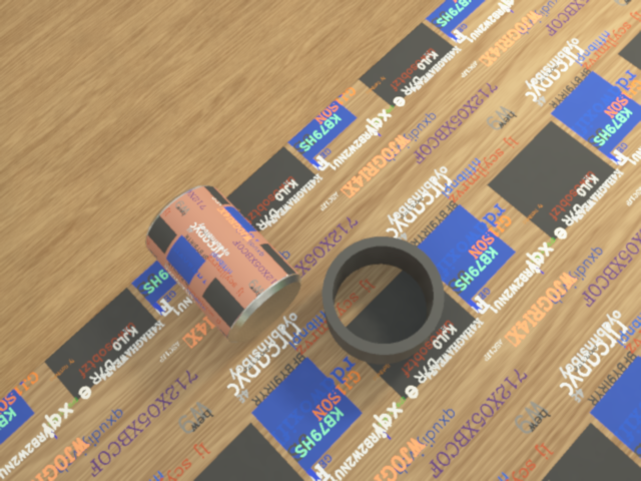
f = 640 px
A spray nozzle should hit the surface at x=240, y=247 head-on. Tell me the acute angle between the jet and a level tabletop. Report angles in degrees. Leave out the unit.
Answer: 65
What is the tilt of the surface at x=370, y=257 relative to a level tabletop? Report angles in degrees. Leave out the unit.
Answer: 90
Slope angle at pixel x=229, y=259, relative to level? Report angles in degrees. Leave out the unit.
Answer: 5
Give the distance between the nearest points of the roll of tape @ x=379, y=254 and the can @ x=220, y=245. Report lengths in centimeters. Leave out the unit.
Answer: 2
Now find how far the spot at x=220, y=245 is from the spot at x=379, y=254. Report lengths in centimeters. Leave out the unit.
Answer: 13
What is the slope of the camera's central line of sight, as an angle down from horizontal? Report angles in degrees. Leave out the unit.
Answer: 71
